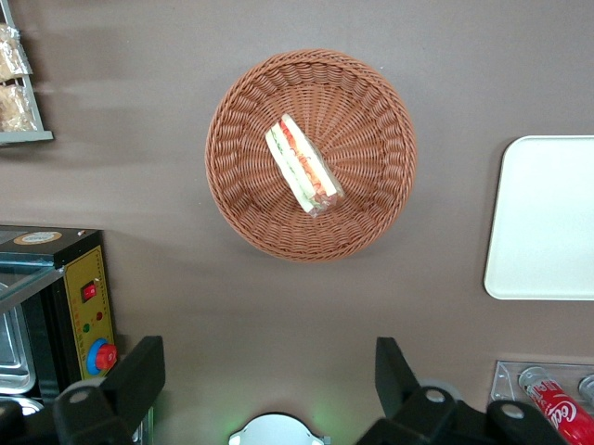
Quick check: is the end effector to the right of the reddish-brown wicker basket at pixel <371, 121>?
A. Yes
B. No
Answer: B
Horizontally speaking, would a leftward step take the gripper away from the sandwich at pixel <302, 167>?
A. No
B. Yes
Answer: B
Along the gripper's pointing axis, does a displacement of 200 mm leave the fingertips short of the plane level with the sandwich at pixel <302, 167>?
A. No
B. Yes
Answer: B
